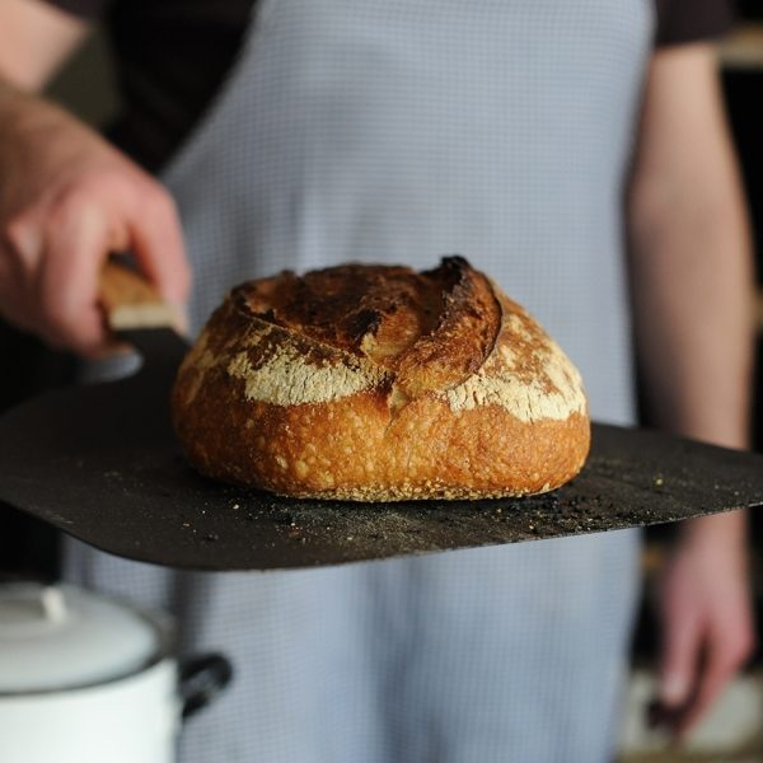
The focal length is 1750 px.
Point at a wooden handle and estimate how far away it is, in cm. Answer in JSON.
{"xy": [132, 300], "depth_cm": 108.9}
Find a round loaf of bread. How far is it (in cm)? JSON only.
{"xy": [382, 387], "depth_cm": 90.1}
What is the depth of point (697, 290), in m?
1.518
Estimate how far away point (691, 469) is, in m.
0.968
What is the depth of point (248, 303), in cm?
95.6
